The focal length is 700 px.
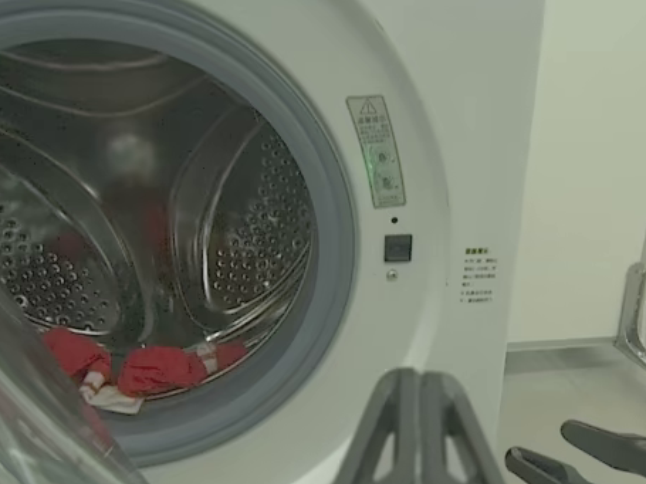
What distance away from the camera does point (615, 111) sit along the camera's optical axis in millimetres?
1036

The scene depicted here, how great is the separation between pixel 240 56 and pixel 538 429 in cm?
80.4

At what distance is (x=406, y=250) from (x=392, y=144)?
76 mm

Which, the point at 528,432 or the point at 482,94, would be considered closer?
the point at 482,94

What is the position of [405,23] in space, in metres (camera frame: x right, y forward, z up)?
(0.049, 0.407, 0.127)

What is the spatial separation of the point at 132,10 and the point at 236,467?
0.317 metres

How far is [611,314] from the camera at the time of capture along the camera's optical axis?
1.194m

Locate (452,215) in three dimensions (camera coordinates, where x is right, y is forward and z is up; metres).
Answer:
(0.086, 0.457, 0.018)

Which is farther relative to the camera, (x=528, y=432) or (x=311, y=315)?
(x=528, y=432)

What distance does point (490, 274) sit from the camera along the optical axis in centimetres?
48.0

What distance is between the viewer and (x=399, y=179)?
0.458 m

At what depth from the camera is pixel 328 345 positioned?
496 millimetres

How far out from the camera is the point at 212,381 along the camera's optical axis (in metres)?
0.538

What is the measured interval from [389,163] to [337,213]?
47 millimetres

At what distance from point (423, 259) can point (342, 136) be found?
0.104m

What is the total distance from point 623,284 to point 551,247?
178mm

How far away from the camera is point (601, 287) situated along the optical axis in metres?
1.168

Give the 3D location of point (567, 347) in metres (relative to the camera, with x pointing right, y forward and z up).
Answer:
(0.454, 1.239, -0.197)

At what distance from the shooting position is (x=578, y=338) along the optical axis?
3.993ft

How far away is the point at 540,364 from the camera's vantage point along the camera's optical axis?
118.6 centimetres
